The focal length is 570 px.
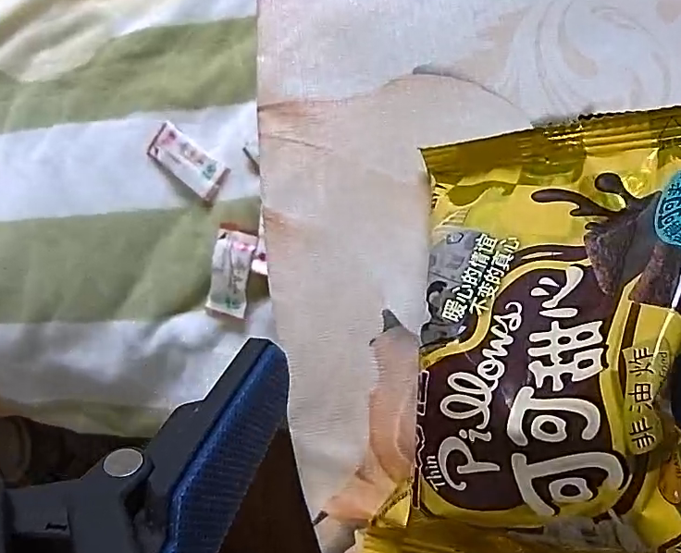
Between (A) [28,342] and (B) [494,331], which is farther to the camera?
(A) [28,342]

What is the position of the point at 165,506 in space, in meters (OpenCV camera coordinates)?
(-0.027, 0.034, 0.076)

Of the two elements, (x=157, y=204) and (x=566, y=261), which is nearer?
(x=566, y=261)

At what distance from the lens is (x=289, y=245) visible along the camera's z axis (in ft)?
0.481

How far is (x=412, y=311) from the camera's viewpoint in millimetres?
144

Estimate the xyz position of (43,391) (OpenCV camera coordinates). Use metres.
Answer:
(-0.231, 0.092, 0.390)

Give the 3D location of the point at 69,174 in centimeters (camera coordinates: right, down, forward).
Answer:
(-19.5, -6.3, 36.8)

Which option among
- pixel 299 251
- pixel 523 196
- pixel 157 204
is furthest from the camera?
pixel 157 204

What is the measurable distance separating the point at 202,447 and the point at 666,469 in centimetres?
8.1

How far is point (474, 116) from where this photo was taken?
0.513ft

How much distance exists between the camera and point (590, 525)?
9.3cm

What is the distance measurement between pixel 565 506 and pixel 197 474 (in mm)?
64

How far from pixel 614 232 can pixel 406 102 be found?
7.6 cm

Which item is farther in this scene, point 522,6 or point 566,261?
point 522,6

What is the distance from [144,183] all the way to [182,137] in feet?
0.131

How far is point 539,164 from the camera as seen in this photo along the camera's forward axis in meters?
0.127

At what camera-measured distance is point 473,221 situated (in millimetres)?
132

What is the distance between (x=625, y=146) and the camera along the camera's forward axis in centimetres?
11.2

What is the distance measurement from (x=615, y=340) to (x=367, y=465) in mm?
70

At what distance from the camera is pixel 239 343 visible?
0.360m

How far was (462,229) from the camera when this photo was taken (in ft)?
0.435

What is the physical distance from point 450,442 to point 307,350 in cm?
4.6

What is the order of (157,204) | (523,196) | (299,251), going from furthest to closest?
(157,204) → (299,251) → (523,196)
